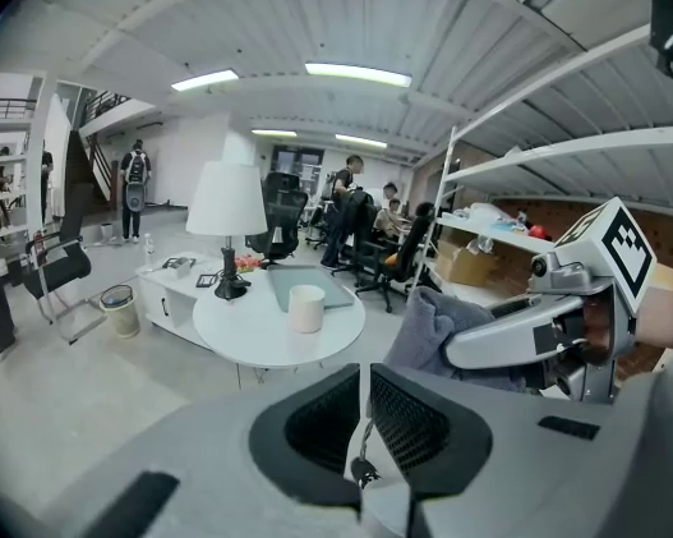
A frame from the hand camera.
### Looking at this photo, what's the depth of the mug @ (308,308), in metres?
0.429 metres

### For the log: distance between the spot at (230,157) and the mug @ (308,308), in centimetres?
513.2 centimetres

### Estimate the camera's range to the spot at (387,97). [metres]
2.398 metres

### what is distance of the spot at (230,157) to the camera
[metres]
4.009 metres

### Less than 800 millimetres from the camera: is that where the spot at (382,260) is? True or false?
false

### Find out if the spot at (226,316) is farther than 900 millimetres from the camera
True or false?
false

